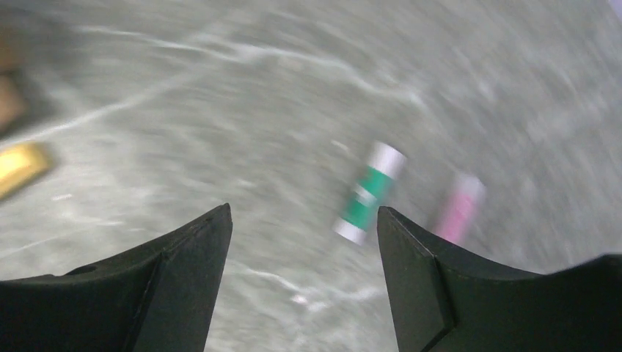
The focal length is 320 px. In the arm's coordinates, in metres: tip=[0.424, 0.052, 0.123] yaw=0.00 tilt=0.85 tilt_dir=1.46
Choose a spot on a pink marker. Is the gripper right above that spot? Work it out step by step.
Pink marker: pixel (467, 194)
Where the gripper would land: (293, 193)
Error right in the image ≈ 0.155 m
Error up in the image ≈ -0.004 m
Image right, in the arm's axes = (cos(yaw), sin(yaw)) = (cos(0.00), sin(0.00)) = (1.000, 0.000)
Image up, in the arm's axes = (-sin(yaw), cos(yaw)) = (0.000, 1.000)
Move = error right × image right + error up × image up = 0.155 × (1.000, 0.000) + (-0.004) × (0.000, 1.000) = (0.155, -0.004) m
New position = tip + move = (0.424, 0.052) + (0.155, -0.004) = (0.579, 0.048) m
Length of the move = √(0.155² + (-0.004)²) = 0.155 m
Lined up (within 0.02 m)? 0.155 ≥ 0.02, so no
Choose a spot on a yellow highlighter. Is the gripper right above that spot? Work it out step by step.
Yellow highlighter: pixel (24, 161)
Where the gripper would land: (293, 193)
Error right in the image ≈ -0.192 m
Error up in the image ≈ 0.026 m
Image right, in the arm's axes = (cos(yaw), sin(yaw)) = (cos(0.00), sin(0.00)) = (1.000, 0.000)
Image up, in the arm's axes = (-sin(yaw), cos(yaw)) = (0.000, 1.000)
Move = error right × image right + error up × image up = -0.192 × (1.000, 0.000) + 0.026 × (0.000, 1.000) = (-0.192, 0.026) m
New position = tip + move = (0.424, 0.052) + (-0.192, 0.026) = (0.232, 0.078) m
Length of the move = √((-0.192)² + 0.026²) = 0.194 m
Lined up (within 0.02 m)? 0.194 ≥ 0.02, so no
